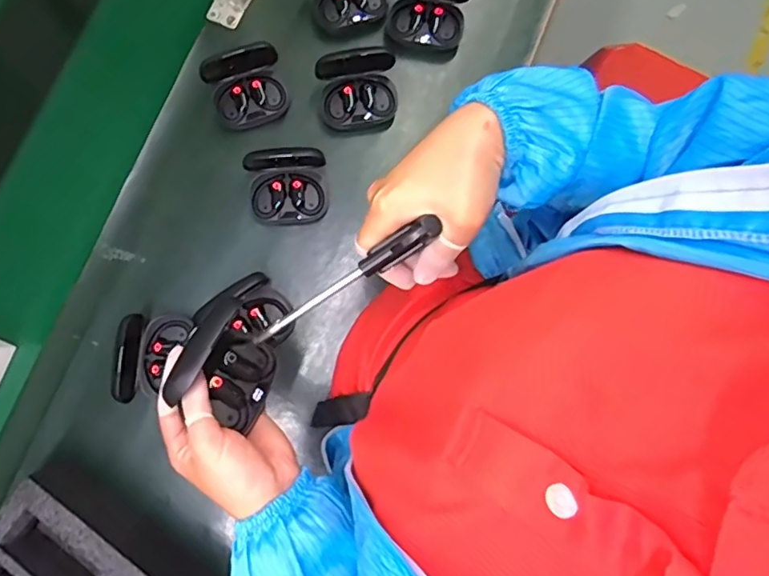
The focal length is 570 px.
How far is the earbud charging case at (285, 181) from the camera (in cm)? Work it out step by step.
Edges: (242, 164), (325, 164)
Actual size ≈ 9.1 cm
Size in pixels = 325 - 242 = 83 px
Depth = focal length · actual size / size in pixels = 570 · 9.1 / 83 = 62.5 cm
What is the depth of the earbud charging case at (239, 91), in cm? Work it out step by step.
Edges: (234, 48), (257, 127)
Actual size ≈ 9.2 cm
Size in pixels = √((257 - 234)² + (127 - 48)²) = 82 px
Depth = focal length · actual size / size in pixels = 570 · 9.2 / 82 = 64.0 cm
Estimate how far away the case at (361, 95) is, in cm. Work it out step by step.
Edges: (355, 48), (355, 133)
Actual size ≈ 9.5 cm
Size in pixels = 133 - 48 = 85 px
Depth = focal length · actual size / size in pixels = 570 · 9.5 / 85 = 63.7 cm
